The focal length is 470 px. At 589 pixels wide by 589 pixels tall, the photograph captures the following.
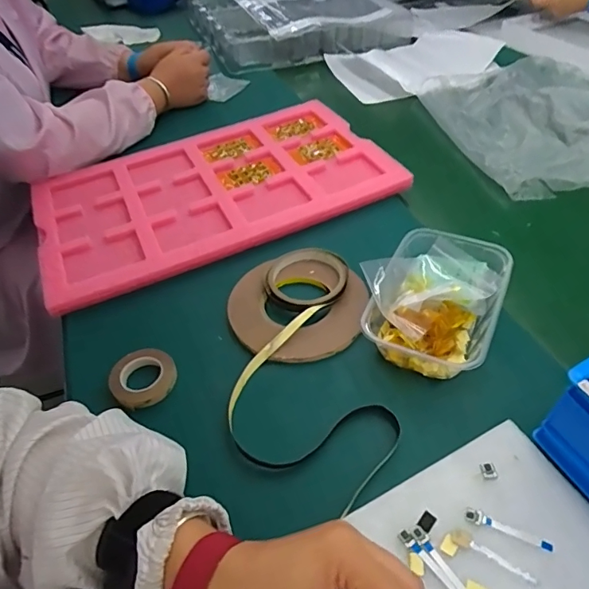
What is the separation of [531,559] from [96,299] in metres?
0.496

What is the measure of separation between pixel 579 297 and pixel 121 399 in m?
0.780

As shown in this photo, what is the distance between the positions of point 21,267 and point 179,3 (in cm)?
106.5

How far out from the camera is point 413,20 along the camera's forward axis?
1.044m

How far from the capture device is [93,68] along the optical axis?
3.323ft

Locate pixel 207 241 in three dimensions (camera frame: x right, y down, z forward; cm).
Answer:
(-11.0, -6.7, 58.6)

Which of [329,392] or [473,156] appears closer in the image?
[329,392]

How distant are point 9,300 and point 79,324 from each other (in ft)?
1.404

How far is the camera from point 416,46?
105.8 centimetres

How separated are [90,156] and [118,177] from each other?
0.223 feet

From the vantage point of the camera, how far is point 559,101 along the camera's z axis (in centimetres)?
72.3

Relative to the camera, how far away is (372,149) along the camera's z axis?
69.0cm

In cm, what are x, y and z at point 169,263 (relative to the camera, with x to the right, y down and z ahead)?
(-15.3, -3.8, 57.2)

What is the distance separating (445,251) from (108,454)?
384mm

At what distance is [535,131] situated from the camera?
75.4 cm

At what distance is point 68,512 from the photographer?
30.4 cm

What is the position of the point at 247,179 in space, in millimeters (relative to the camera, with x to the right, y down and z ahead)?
(-70, -174, 705)

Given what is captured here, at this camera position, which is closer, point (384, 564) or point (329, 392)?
point (384, 564)

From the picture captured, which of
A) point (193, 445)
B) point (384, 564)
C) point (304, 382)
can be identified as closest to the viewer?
point (384, 564)

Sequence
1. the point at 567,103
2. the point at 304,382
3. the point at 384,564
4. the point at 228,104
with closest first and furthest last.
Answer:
the point at 384,564 → the point at 304,382 → the point at 567,103 → the point at 228,104

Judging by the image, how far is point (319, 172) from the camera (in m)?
0.686

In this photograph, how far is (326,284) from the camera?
0.540m

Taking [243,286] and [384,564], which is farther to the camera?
[243,286]
